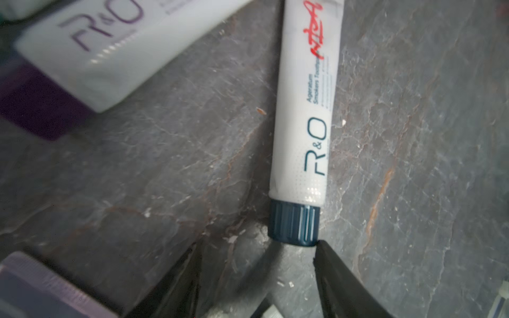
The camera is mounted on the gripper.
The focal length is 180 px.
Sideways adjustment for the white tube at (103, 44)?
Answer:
2.4 inches left.
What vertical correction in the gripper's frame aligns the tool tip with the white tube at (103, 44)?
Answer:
3.7 inches up.
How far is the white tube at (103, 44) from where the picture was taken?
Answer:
2.8 inches.
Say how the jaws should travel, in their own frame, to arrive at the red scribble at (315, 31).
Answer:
1.4 inches right / 4.0 inches up / 2.7 inches forward.
